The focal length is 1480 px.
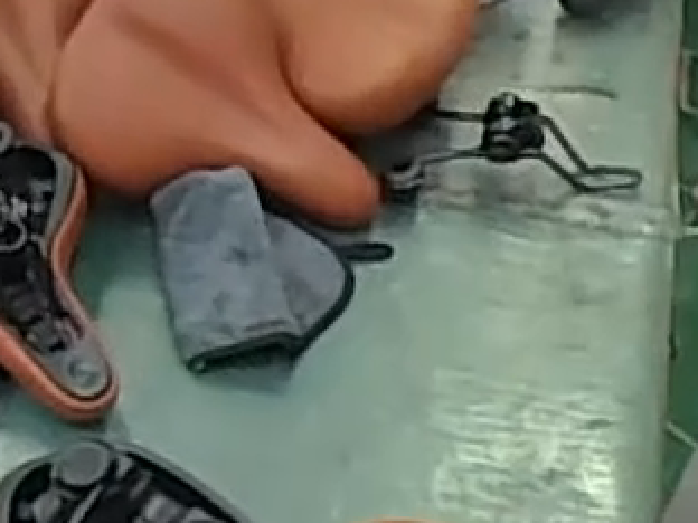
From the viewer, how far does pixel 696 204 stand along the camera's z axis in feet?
6.86

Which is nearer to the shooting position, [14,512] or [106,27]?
[14,512]

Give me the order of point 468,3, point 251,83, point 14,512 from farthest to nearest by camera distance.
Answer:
point 468,3 → point 251,83 → point 14,512

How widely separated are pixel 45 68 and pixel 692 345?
3.699 ft

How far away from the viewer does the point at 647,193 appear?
45.03 inches

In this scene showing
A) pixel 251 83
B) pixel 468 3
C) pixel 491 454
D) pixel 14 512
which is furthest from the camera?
pixel 468 3

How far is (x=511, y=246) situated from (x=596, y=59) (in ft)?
0.86

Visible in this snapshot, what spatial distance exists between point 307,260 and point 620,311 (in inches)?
8.84

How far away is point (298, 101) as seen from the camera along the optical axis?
1101 mm

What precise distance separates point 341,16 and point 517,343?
30.0cm

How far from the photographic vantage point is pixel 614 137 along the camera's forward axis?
1.19 m

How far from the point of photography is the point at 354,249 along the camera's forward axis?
43.09 inches

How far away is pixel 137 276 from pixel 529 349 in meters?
0.28

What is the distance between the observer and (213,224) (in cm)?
105.6

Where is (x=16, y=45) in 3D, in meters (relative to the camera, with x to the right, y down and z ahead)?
(-0.254, -0.165, 1.113)

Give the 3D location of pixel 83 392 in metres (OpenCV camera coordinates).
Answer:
(-0.172, 0.085, 0.948)

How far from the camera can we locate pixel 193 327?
1.02 m

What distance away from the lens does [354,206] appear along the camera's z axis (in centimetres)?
110.1

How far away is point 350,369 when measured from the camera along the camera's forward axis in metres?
1.02

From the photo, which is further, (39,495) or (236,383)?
(236,383)

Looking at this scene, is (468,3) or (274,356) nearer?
(274,356)

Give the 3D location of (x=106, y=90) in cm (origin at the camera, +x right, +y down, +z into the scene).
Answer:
(-17.5, -12.4, 105.7)

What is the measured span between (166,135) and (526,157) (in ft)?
0.92
